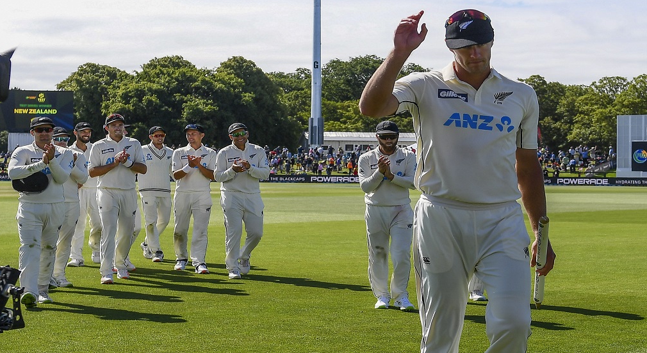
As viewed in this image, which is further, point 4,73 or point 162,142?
point 162,142

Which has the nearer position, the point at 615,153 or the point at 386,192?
the point at 386,192

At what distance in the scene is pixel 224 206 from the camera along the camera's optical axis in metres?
12.5

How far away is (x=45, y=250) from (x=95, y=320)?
1.43m

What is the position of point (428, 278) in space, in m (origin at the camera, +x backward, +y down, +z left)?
(-4.92, 0.62, -0.64)

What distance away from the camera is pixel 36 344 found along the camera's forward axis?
24.4ft

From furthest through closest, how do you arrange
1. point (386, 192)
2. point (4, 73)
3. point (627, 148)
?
point (627, 148), point (386, 192), point (4, 73)

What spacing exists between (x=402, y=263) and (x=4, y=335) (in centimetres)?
435

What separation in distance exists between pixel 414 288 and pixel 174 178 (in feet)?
15.6

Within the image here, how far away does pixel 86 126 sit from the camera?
44.3 feet

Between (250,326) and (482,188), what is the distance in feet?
13.9

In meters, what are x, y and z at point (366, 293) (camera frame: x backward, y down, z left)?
(-10.76, 1.55, -0.57)

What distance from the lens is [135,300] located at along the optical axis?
401 inches

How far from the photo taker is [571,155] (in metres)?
65.9

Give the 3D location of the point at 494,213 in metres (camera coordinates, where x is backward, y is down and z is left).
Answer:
(-4.78, 0.22, -1.00)

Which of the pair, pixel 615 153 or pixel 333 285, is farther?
pixel 615 153

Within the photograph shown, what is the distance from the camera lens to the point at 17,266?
13.0 meters

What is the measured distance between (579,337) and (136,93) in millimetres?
73794

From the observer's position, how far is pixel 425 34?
176 inches

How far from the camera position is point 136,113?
77.1 m

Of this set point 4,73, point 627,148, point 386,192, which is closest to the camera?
point 4,73

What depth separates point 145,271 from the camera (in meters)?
13.3

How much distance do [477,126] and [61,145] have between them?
8.99 m
